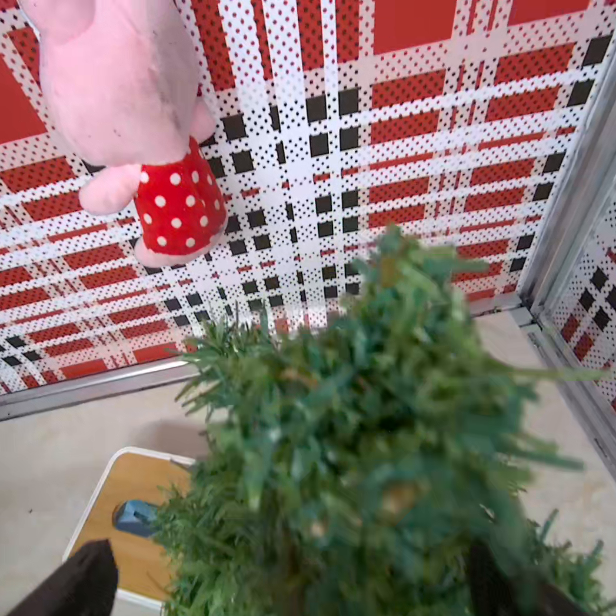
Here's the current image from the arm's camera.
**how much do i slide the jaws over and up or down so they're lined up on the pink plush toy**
Slide 106 mm to the left and 122 mm up.

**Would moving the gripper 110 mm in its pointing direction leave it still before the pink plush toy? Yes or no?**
yes

